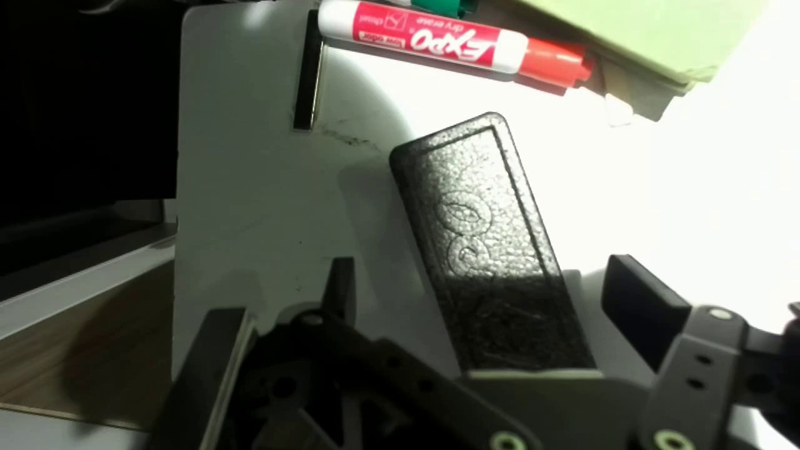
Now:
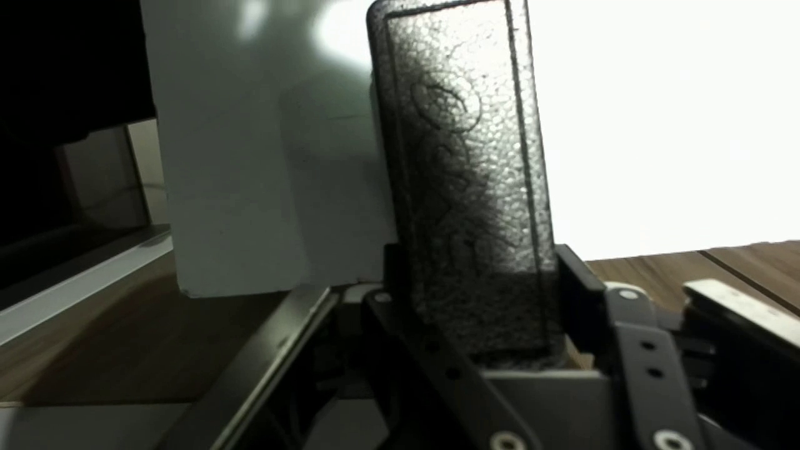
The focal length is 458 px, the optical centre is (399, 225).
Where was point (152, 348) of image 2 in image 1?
[144, 367]
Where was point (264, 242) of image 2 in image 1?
hidden
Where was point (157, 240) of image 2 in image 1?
[166, 243]
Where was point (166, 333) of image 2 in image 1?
[159, 352]
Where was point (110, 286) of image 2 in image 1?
[116, 288]
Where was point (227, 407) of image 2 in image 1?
on the gripper
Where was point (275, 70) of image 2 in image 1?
[284, 201]
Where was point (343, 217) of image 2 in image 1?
hidden
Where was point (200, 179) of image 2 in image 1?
[204, 283]
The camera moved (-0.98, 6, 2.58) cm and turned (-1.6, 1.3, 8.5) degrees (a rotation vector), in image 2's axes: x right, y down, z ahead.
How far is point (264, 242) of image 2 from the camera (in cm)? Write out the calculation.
In image 1: hidden, so can't triangulate
Estimated depth ~ 20.5 cm
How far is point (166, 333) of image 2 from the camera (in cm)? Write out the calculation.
In image 1: (159, 352)
Lens distortion: small
Corrected for the turn = (159, 352) rotated by (1.6, -1.3, -8.5) degrees = (168, 375)
Shift in y = 375 - 333 = 42 px
Pixels from centre = 375 - 225 = 150 px
Depth = (focal length * move down - pixels from centre * move ahead) / shift = (458 * 6 - 150 * 2.58) / 42 = (2748 - 387) / 42 = 2361 / 42 = 56.2 cm
